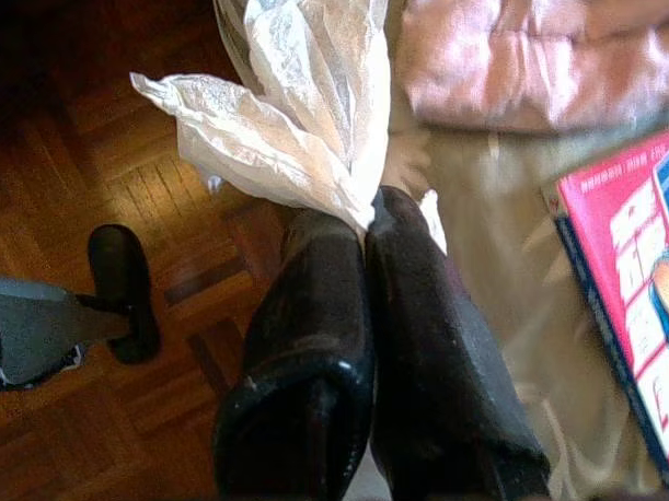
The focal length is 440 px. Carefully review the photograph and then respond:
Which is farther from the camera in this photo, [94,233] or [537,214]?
[94,233]

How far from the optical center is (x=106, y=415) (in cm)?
67.4

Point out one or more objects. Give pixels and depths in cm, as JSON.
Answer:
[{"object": "pink-covered book", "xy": [635, 294], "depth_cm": 22.3}, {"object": "crumpled white tissue", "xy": [302, 97], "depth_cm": 9.4}]

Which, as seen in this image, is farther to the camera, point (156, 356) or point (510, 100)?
point (156, 356)

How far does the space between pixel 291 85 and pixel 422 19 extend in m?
0.131

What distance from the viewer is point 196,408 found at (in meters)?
0.671

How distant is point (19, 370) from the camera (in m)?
0.363

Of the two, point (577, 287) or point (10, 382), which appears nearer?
point (577, 287)

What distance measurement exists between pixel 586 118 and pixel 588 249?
6.4 centimetres

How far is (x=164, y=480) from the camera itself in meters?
0.680

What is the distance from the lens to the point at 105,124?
638 mm

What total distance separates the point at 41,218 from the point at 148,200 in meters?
0.166

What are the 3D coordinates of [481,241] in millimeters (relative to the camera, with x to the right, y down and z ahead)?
(78, -5, 236)

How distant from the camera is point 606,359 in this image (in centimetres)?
23.6

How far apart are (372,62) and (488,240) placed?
0.160 meters

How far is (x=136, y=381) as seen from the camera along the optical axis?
669 mm

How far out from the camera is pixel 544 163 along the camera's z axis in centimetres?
21.9

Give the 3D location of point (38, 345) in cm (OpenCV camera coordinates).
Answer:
(-25.3, 8.1, 37.9)
